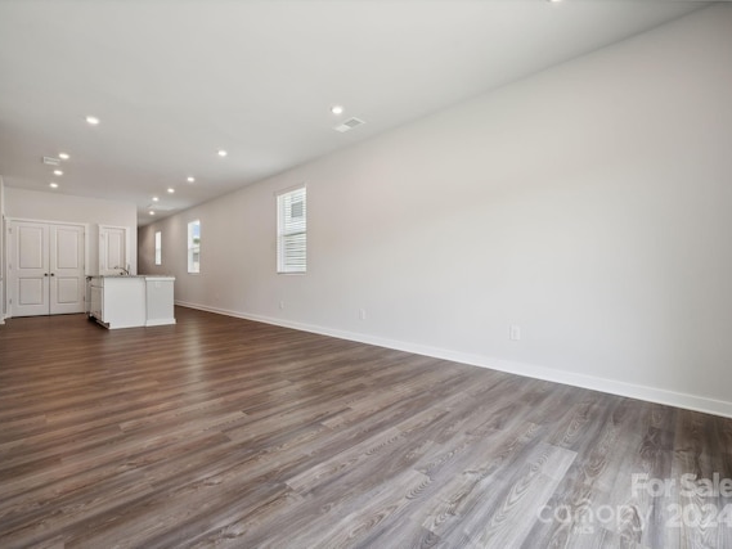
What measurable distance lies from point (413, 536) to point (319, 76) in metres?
3.36

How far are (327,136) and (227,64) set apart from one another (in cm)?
169

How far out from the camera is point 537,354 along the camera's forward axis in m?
3.04

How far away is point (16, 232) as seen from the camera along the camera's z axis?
259 inches

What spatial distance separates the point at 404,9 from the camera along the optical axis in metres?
2.29

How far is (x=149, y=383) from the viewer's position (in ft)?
8.89

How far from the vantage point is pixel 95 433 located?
184 centimetres

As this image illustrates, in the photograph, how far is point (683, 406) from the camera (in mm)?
2400

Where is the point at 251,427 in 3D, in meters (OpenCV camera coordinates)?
(-0.70, 0.93, 1.98)

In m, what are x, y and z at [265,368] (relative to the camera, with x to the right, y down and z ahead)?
(-0.99, 0.92, 3.20)

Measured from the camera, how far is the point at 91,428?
1.90 metres

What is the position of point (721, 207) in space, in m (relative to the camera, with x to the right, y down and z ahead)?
(2.36, -0.45, 2.32)

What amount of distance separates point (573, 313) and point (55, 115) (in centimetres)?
567

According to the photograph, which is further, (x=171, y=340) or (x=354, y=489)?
(x=171, y=340)

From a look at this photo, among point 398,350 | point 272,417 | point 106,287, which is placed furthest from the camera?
point 106,287

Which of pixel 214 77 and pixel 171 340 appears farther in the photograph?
pixel 171 340

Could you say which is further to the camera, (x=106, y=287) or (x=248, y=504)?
(x=106, y=287)

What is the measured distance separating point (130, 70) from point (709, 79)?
14.6ft

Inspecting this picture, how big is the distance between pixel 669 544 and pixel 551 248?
2.18 meters

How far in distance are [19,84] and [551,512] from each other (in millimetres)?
5108

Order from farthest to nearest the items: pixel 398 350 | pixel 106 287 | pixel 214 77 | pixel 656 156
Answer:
1. pixel 106 287
2. pixel 398 350
3. pixel 214 77
4. pixel 656 156

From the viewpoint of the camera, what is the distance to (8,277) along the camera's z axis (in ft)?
21.2

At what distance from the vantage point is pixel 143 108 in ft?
11.4
